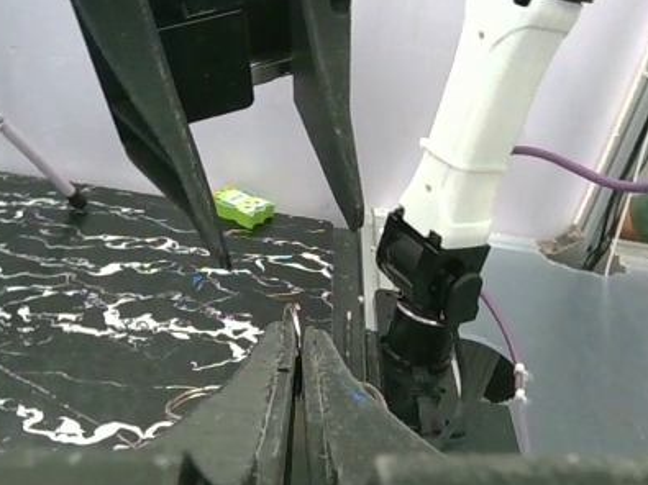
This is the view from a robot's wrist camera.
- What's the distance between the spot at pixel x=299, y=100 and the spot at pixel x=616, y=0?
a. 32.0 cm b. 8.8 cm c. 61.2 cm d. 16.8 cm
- c. 61.2 cm
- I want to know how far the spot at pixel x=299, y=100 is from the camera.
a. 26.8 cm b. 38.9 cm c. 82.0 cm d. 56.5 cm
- a. 26.8 cm
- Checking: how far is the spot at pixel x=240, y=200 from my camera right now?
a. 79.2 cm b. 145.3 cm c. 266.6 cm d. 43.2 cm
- a. 79.2 cm
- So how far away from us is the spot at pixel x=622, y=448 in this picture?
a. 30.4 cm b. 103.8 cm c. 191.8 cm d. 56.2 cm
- d. 56.2 cm
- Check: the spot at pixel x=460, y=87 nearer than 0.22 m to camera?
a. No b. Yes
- a. No
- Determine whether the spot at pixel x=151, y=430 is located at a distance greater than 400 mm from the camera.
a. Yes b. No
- a. Yes
